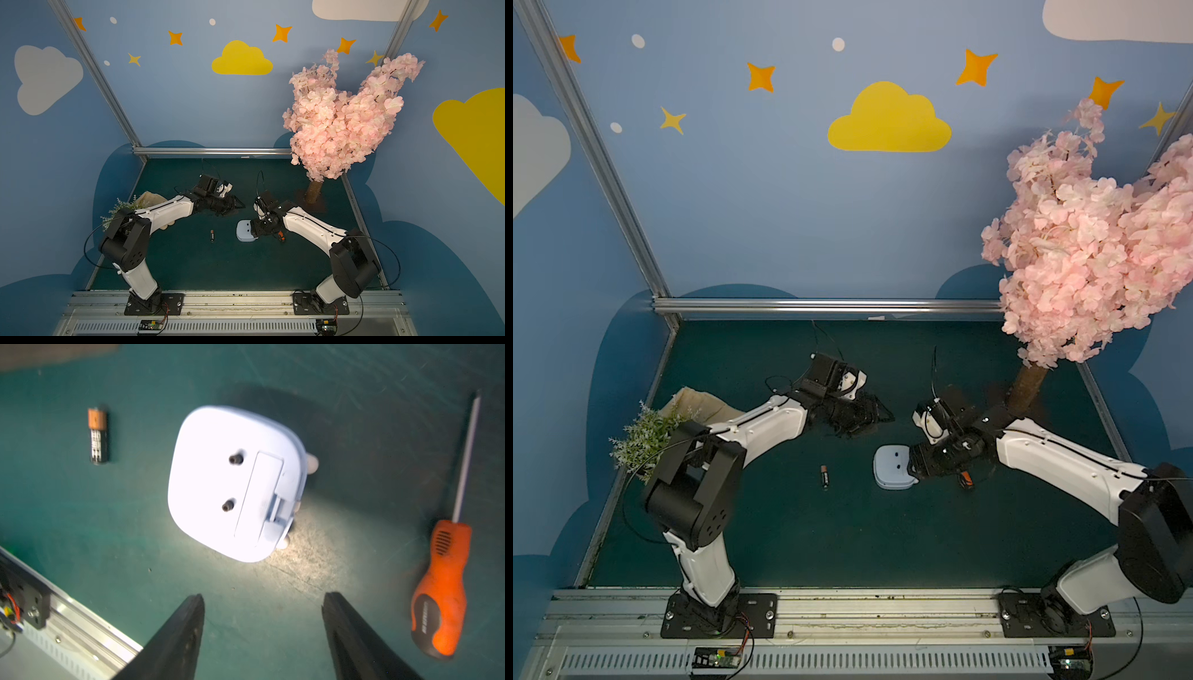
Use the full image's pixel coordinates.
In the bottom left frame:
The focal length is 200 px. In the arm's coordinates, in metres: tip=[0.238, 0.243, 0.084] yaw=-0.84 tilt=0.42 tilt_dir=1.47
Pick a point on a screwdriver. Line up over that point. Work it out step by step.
Screwdriver: pixel (444, 582)
Spot straight below the gripper: (291, 545)
Gap right in the image: about 0.097 m
Gap up in the image: about -0.004 m
Image right, in the arm's axes = (cos(yaw), sin(yaw)) = (cos(-0.84), sin(-0.84)) = (0.667, -0.745)
Image up, in the arm's axes = (-sin(yaw), cos(yaw)) = (0.745, 0.667)
Move = gap right * image right + gap up * image up = 0.097 * (0.667, -0.745) + (-0.004) * (0.745, 0.667) = (0.062, -0.075) m
Target = tip + move = (0.238, 0.243) + (0.062, -0.075) = (0.300, 0.168) m
Distance to move = sqrt(0.062^2 + (-0.075)^2) = 0.097 m
Lined up already (within 0.02 m)? 0.097 >= 0.02, so no
